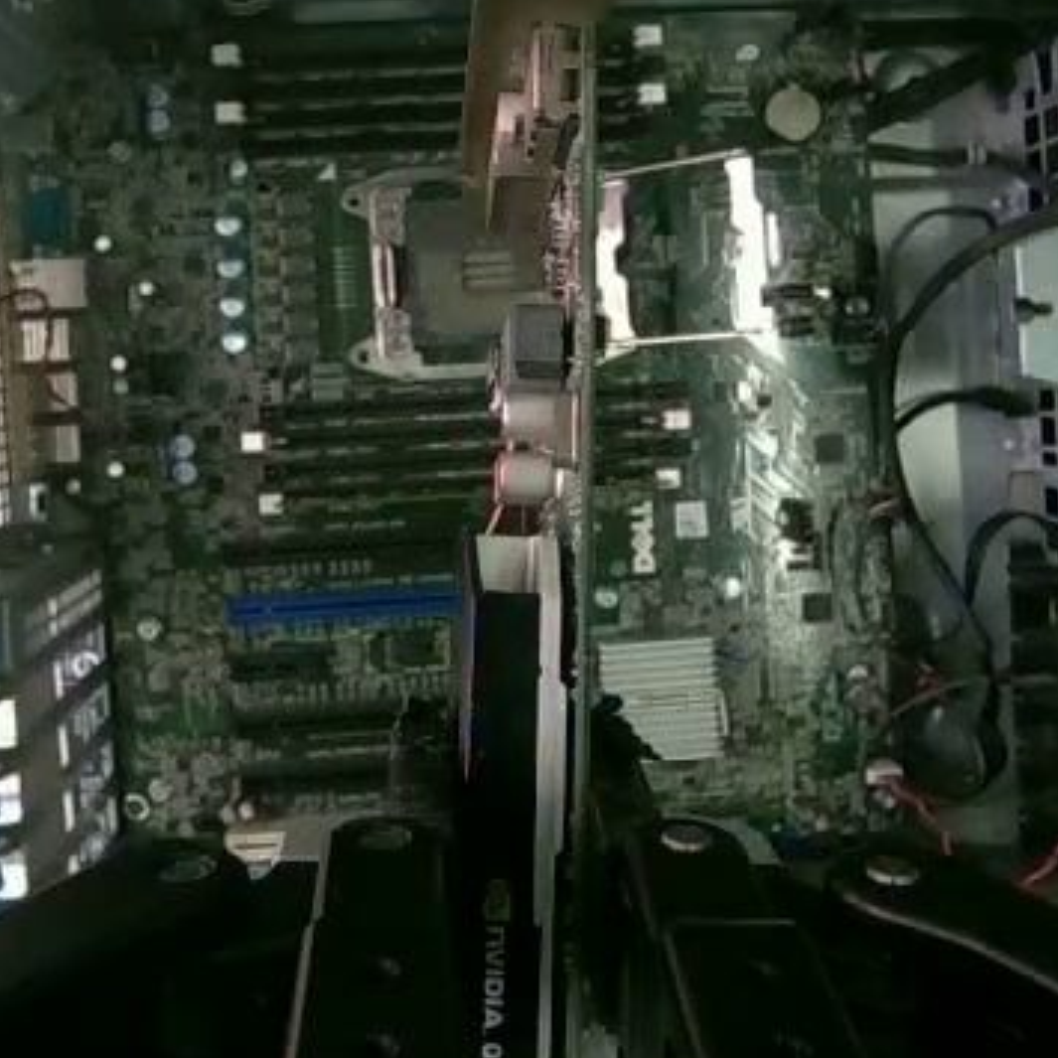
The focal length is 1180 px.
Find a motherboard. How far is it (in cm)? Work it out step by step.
Position in the image: (260, 400)
Endpoints: (38, 415), (869, 410)
Size in pixels = sqrt((869 - 38)^2 + (415 - 410)^2) = 831 px
True size: about 29.7 cm
Distance from the camera = focal length * true size / size in pixels = 1180 * 29.7 / 831 = 42.2 cm
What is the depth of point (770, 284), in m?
0.38
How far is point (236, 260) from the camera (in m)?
0.42
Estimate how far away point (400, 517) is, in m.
0.42
